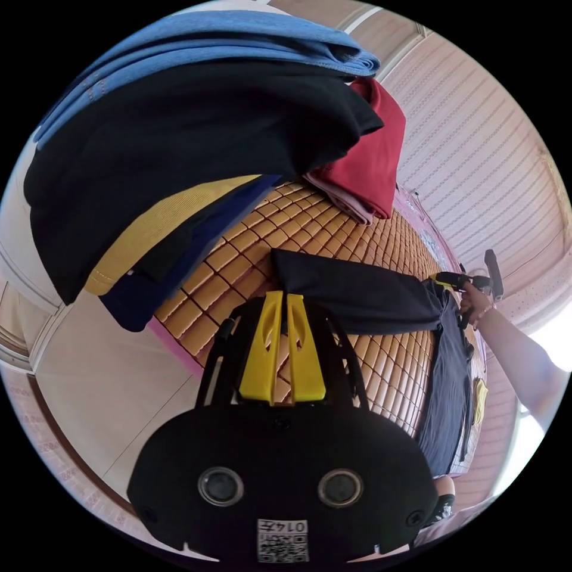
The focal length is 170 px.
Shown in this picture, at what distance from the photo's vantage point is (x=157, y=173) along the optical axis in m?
0.079

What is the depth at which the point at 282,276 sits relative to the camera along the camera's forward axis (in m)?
0.325

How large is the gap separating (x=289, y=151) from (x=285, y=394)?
336 mm

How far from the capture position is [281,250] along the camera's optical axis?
13.64 inches

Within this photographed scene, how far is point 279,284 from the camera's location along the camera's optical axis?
327mm

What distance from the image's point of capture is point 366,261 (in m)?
0.495

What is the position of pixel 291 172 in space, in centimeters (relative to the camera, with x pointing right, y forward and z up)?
(0.4, 16.1, 13.3)

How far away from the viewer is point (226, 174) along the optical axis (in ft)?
0.401

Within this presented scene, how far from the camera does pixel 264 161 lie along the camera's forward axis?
0.425ft

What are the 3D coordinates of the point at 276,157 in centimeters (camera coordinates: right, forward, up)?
(-1.2, 13.2, 12.9)

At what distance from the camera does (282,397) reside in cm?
25.3

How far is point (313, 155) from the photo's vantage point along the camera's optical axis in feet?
0.462

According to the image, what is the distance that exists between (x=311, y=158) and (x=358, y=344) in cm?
36.8

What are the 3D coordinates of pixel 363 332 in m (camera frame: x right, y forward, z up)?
(0.175, 0.362, -0.096)

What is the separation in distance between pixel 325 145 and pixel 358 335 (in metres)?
0.371
